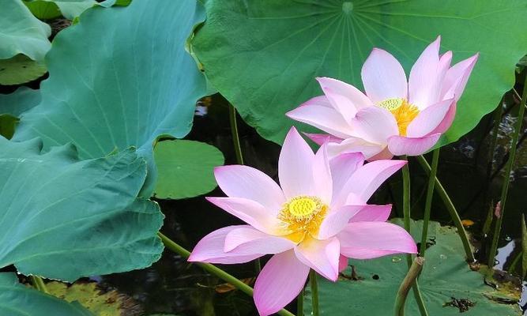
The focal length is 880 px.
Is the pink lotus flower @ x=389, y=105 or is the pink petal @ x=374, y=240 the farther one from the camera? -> pink lotus flower
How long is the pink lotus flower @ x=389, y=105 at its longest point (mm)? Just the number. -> 210
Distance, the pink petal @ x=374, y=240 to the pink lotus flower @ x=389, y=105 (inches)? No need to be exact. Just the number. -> 9
